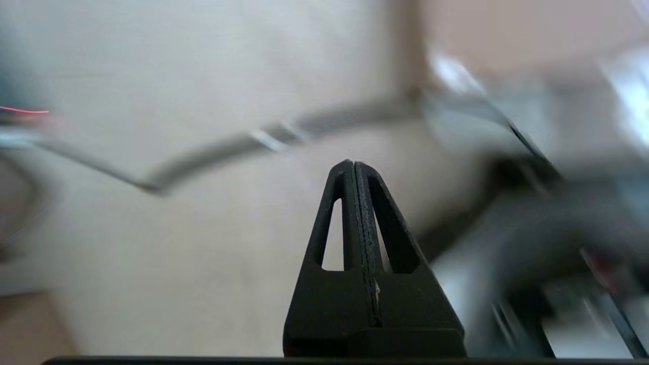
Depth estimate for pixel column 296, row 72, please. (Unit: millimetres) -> 569 mm, roughly.
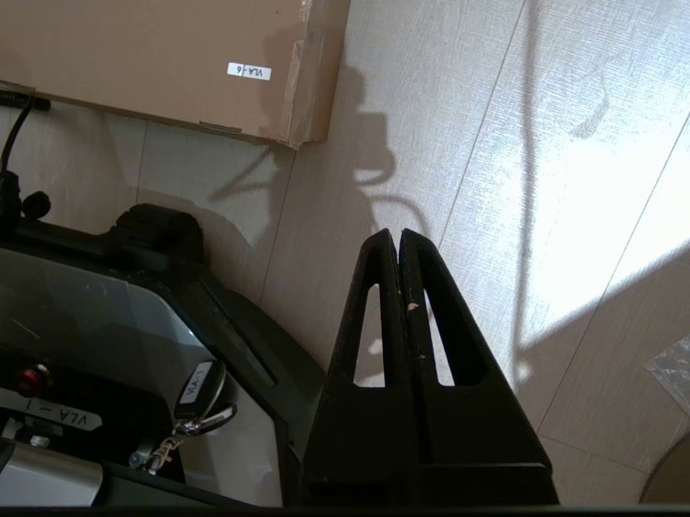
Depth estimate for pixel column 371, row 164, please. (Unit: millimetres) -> 556 mm, roughly.
